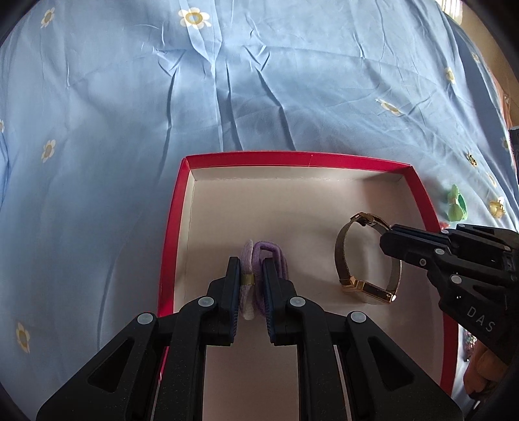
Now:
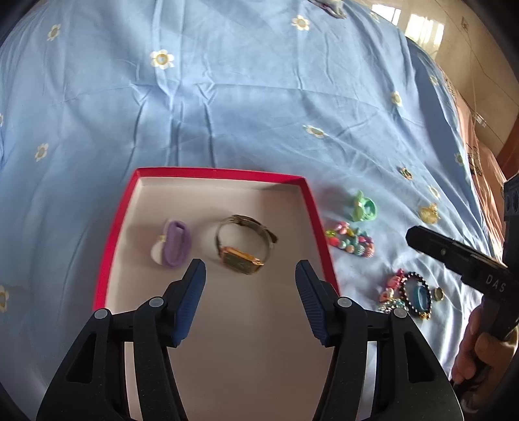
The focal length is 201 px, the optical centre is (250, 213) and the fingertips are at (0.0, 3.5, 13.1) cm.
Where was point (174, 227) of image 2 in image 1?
[261, 252]
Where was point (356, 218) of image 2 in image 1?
[453, 217]
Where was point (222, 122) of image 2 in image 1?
[285, 92]
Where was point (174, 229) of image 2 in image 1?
[262, 256]
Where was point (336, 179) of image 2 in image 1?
[431, 169]
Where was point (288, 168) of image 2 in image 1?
[386, 154]
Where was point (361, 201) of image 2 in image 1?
[456, 197]
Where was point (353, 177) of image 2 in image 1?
[442, 166]
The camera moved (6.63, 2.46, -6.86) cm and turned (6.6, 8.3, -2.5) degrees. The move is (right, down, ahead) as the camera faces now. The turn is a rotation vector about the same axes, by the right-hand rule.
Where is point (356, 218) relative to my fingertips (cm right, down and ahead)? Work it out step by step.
Same point in image 1: (453, 217)
Lens distortion: too large to triangulate
Estimated depth ≈ 23.3 cm
Right of the camera ≈ 13.6 cm
Down from the camera ≈ 0.6 cm
From the fingertips = (right, down, depth) - fingertips = (13.6, 0.6, 23.3) - (0.0, 3.5, 13.1) = (13.6, -2.9, 10.2) cm
Would closing now pinch that exact spot? no
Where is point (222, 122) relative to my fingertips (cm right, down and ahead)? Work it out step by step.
Same point in image 1: (285, 92)
Lens distortion: too large to triangulate
Estimated depth ≈ 31.2 cm
Right of the camera ≈ -4.9 cm
Down from the camera ≈ -15.3 cm
From the fingertips = (right, down, depth) - fingertips = (-4.9, -15.3, 31.2) - (0.0, 3.5, 13.1) = (-4.9, -18.8, 18.1) cm
Would closing now pinch that exact spot? no
